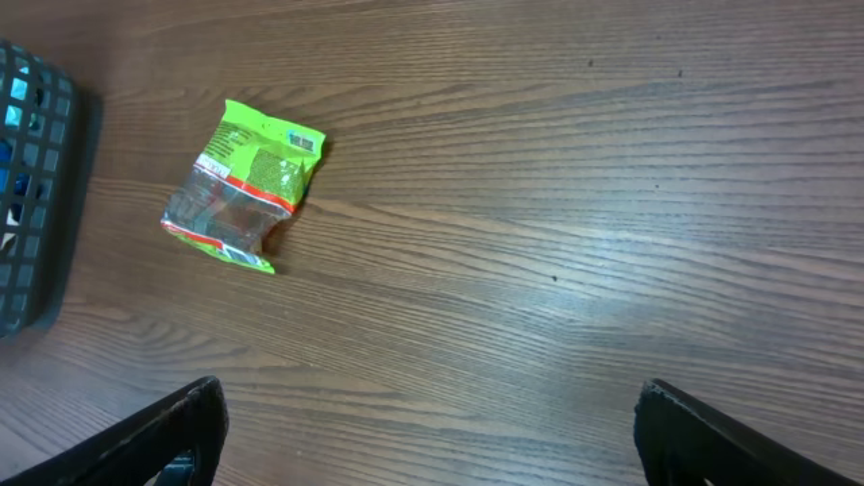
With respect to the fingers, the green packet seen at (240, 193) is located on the left.
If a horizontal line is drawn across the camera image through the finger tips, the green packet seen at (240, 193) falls above it.
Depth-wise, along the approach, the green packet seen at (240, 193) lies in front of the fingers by 14 in.
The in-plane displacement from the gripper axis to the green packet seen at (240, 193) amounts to 8 in to the left and 3 in down.
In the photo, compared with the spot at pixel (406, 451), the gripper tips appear higher.
